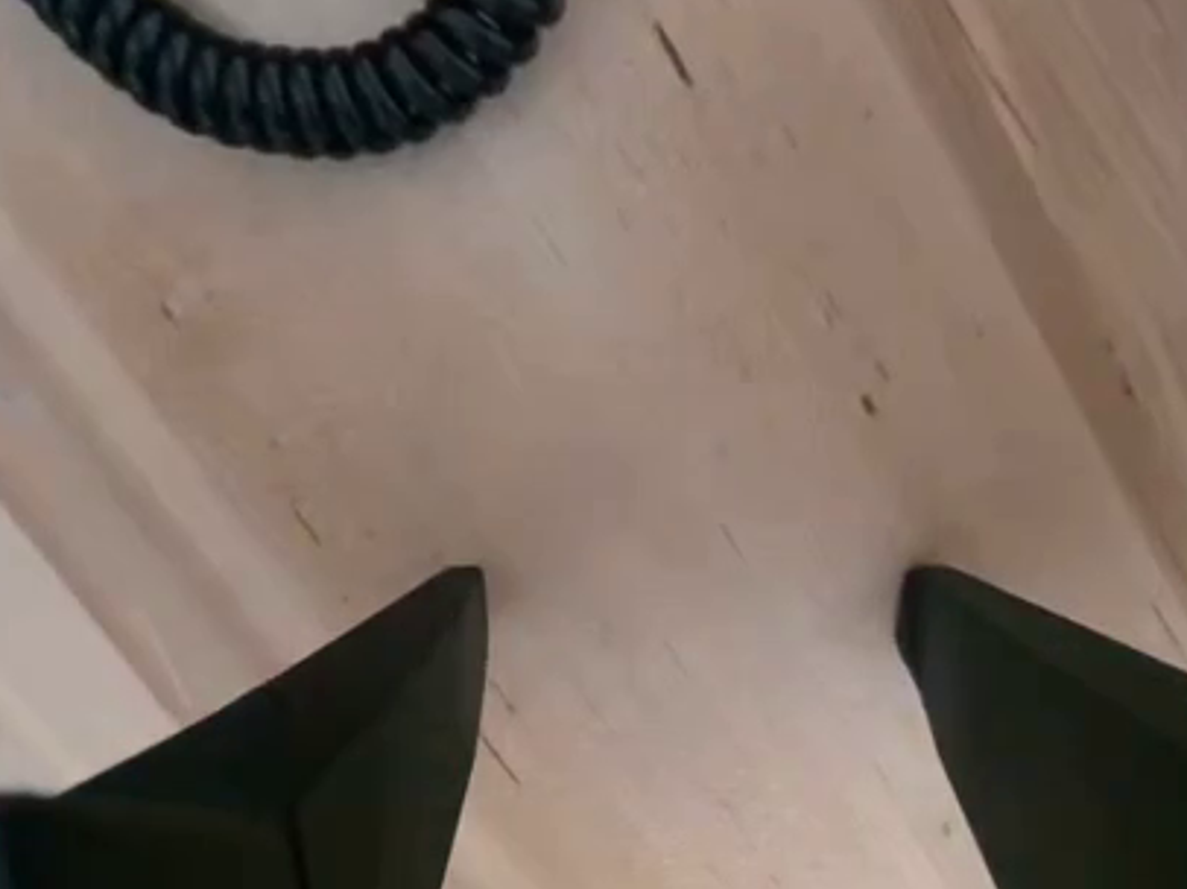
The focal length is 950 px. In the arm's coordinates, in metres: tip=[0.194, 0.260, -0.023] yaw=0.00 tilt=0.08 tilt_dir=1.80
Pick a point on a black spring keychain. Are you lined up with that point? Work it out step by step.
Black spring keychain: at (282, 62)
Where the gripper would land: (713, 614)
Offset right in the image ≈ -0.043 m
Offset up in the image ≈ 0.060 m
Image right, in the arm's axes = (cos(yaw), sin(yaw)) = (cos(0.00), sin(0.00)) = (1.000, 0.000)
Image up, in the arm's axes = (-sin(yaw), cos(yaw)) = (0.000, 1.000)
Move = offset right · image right + offset up · image up = -0.043 · (1.000, 0.000) + 0.060 · (0.000, 1.000) = (-0.043, 0.060) m
Goal = tip + move = (0.194, 0.260) + (-0.043, 0.060) = (0.151, 0.320) m
Distance to move = √((-0.043)² + 0.060²) = 0.074 m
Lined up (within 0.02 m)? 0.074 ≥ 0.02, so no
